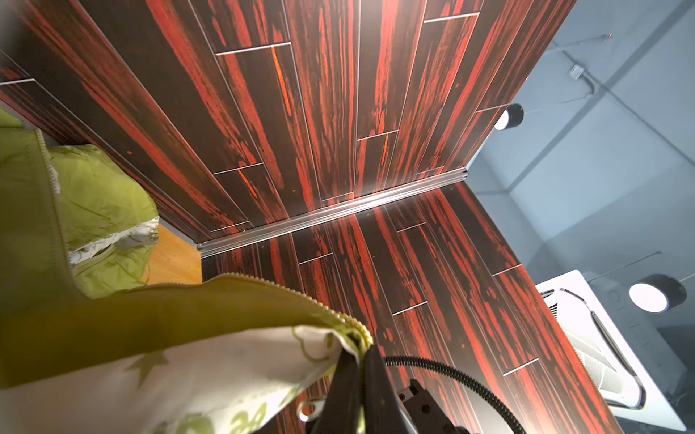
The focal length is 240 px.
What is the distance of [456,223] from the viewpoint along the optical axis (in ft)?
2.78

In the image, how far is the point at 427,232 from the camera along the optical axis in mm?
825

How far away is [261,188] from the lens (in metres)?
0.63

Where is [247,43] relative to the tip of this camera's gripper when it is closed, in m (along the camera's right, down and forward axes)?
(-0.161, -0.293, 0.259)

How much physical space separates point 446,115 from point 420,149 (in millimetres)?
117

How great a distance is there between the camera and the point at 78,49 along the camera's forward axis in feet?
0.99

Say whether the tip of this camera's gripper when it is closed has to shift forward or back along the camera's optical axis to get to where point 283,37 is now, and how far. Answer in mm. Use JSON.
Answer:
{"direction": "forward", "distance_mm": 268}

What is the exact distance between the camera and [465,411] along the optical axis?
613mm

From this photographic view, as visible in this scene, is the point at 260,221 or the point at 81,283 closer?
the point at 81,283

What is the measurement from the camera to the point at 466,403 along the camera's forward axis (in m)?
0.62

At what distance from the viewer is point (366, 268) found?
0.76 m

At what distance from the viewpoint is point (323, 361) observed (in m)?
0.10

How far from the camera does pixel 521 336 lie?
69.4 centimetres

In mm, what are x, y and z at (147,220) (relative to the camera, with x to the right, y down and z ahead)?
(-377, -2, 434)

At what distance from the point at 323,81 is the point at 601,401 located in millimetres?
995

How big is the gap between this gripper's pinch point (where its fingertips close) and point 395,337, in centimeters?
64.6

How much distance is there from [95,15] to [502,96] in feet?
2.55

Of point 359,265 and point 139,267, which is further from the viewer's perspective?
point 359,265

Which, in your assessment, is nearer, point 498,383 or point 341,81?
point 341,81

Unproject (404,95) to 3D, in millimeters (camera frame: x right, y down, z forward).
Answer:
(101, -257, 533)

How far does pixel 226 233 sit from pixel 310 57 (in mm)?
560

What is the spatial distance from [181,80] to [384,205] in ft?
2.08

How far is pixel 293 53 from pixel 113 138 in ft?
1.08

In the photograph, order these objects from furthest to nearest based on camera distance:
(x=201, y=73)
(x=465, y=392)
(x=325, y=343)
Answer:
(x=465, y=392)
(x=201, y=73)
(x=325, y=343)

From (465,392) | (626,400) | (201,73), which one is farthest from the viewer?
(626,400)

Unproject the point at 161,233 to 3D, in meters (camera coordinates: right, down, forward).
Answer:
(-0.446, 0.024, 0.549)

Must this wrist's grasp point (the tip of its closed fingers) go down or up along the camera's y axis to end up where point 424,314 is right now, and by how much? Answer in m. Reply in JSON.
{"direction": "down", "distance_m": 0.202}
